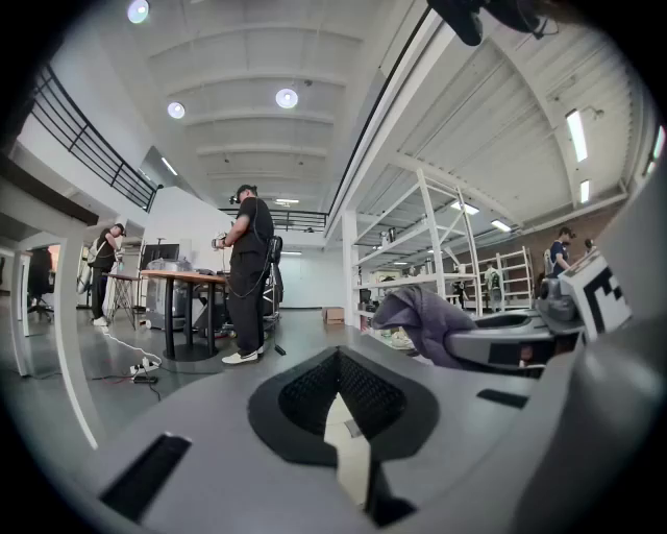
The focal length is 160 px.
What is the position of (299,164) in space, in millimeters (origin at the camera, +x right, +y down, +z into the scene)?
(-1447, -4284, 5625)

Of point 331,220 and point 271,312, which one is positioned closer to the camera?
point 271,312

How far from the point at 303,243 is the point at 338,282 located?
82.31 inches

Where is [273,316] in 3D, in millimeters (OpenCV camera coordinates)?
(-1147, 882, 2752)

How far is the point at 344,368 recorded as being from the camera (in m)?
0.096

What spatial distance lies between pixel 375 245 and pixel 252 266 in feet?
8.238

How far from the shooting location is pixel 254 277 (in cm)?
128.1

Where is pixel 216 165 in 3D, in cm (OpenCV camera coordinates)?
(-487.8, -427.6, 483.2)

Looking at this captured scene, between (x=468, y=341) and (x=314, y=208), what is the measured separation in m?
8.782

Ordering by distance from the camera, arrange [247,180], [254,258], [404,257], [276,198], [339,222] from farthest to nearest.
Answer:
[276,198]
[247,180]
[339,222]
[404,257]
[254,258]

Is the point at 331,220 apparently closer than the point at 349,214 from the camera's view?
No

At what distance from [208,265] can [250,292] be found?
2975 mm

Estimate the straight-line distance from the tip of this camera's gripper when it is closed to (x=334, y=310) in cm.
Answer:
313.0

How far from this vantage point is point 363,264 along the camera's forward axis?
2797 millimetres

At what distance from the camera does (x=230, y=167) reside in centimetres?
513.2

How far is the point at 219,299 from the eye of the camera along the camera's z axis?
6.072 feet

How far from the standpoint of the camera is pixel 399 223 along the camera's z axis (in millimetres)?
2126

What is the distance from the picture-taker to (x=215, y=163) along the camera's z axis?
15.458 ft

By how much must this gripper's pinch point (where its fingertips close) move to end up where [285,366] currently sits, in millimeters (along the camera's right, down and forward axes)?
(-434, 775, 1069)

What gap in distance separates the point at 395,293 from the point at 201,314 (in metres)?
2.425

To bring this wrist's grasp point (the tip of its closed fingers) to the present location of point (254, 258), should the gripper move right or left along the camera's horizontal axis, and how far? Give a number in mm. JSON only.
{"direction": "left", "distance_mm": 711}

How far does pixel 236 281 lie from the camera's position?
1.215 meters

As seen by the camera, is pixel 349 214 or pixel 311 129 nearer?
pixel 349 214

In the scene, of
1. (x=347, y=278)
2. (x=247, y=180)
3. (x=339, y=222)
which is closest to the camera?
(x=347, y=278)

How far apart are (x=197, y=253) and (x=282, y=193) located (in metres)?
5.440

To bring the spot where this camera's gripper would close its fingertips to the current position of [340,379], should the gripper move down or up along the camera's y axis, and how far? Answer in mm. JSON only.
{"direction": "down", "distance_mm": 24}

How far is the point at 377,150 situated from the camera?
5.767ft
